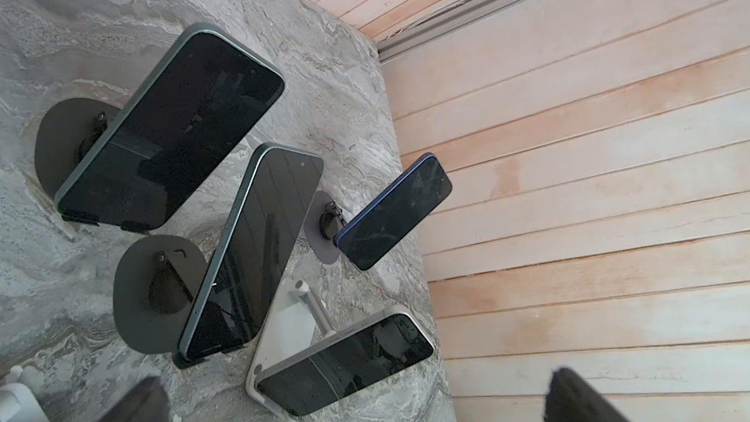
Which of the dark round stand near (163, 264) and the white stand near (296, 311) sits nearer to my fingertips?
The dark round stand.
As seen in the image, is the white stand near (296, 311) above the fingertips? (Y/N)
Y.
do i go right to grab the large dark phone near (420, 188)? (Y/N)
Y.
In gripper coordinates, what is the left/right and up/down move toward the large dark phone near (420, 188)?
Right 0.079 m, down 0.161 m.
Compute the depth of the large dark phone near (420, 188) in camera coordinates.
0.485 m.
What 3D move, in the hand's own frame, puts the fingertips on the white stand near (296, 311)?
Left 0.059 m, down 0.244 m, forward 0.264 m.
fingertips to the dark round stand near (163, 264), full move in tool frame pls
Left 0.148 m, down 0.130 m, forward 0.199 m.
